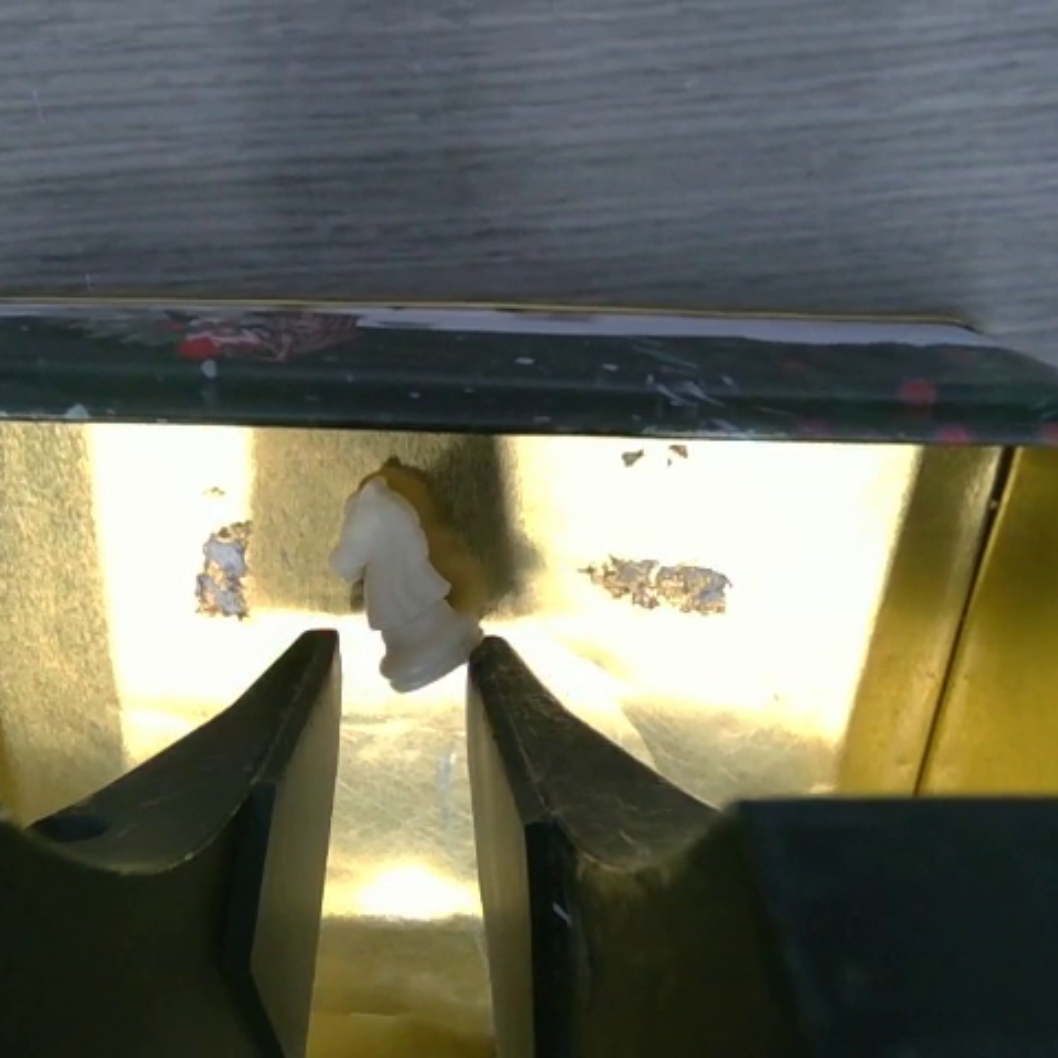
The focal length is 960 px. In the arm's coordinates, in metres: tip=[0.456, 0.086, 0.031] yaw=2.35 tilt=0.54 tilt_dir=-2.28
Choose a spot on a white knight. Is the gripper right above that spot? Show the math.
White knight: at (400, 578)
Spot straight below the gripper: (396, 655)
Offset right in the image ≈ 0.001 m
Offset up in the image ≈ 0.013 m
Image right, in the arm's axes = (cos(yaw), sin(yaw)) = (cos(2.35), sin(2.35)) = (-0.703, 0.711)
Image up, in the arm's axes = (-sin(yaw), cos(yaw)) = (-0.711, -0.703)
Move = offset right × image right + offset up × image up = 0.001 × (-0.703, 0.711) + 0.013 × (-0.711, -0.703) = (-0.010, -0.008) m
Target = tip + move = (0.456, 0.086) + (-0.010, -0.008) = (0.446, 0.078) m
Length of the move = √((-0.010)² + (-0.008)²) = 0.013 m
Lined up (within 0.02 m)? 0.013 < 0.02, so yes
